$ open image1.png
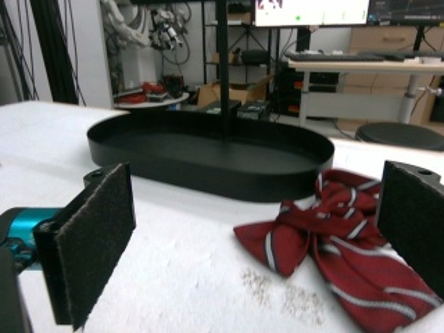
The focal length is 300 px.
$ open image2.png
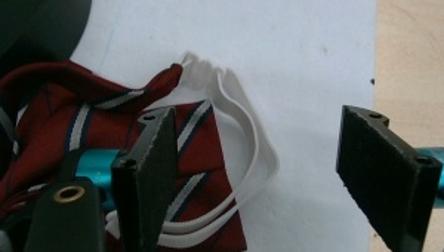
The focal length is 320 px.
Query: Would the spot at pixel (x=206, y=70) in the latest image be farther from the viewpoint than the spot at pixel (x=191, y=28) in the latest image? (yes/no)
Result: No.
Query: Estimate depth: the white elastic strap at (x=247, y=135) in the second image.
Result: 13.1 cm.
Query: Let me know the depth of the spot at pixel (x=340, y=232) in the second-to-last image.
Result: 20.4 cm.
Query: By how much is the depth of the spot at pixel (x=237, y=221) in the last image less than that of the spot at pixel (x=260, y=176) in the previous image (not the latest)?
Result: 13.8 cm.
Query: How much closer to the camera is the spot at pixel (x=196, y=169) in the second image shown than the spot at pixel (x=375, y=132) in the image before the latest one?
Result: 101.7 cm.
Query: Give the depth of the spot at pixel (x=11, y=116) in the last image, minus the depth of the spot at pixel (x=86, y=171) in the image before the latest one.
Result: -21.4 cm.
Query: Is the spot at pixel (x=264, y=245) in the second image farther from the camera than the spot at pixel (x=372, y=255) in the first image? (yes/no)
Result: No.
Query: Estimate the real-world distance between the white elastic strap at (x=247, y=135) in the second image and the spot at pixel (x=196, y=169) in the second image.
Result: 2.5 cm.
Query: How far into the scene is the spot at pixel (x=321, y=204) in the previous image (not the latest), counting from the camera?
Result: 23.4 cm.
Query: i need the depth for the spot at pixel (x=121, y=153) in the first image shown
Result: 31.1 cm.
